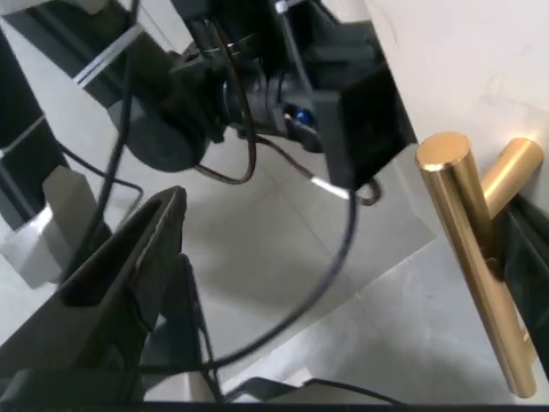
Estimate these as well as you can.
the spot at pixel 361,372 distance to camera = 79.0 cm
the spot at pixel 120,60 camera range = 27.9 cm
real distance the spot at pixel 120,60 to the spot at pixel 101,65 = 1.4 cm
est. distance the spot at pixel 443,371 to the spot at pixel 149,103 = 69.7 cm
